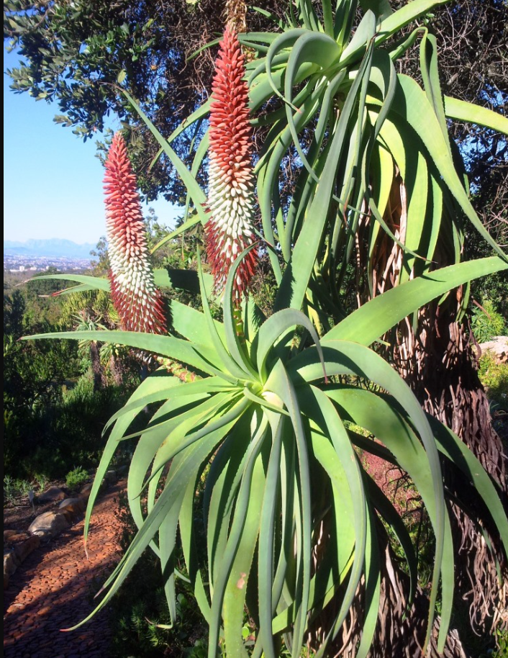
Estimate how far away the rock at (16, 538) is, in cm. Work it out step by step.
Endpoints: (3, 539), (29, 535)
Actual span ≈ 26.7 cm
Span in the image = √((29 - 3)² + (539 - 535)²) = 26 px
Focal length ≈ 500 px
Depth = focal length · actual span / span in the image = 500 · 26.7 / 26 = 513.5 cm
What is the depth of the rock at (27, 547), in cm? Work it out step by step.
Endpoints: (15, 557), (37, 536)
Actual span ≈ 30.2 cm
Span in the image = √((37 - 15)² + (557 - 536)²) = 30 px
Depth = focal length · actual span / span in the image = 500 · 30.2 / 30 = 503.3 cm
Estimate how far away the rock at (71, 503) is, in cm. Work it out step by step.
Endpoints: (58, 507), (85, 505)
Actual span ≈ 32.5 cm
Span in the image = √((85 - 58)² + (507 - 505)²) = 27 px
Depth = focal length · actual span / span in the image = 500 · 32.5 / 27 = 601.9 cm
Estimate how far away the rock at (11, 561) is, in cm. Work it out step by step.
Endpoints: (10, 550), (10, 575)
Actual span ≈ 23.0 cm
Span in the image = 575 - 550 = 25 px
Depth = focal length · actual span / span in the image = 500 · 23.0 / 25 = 460.0 cm
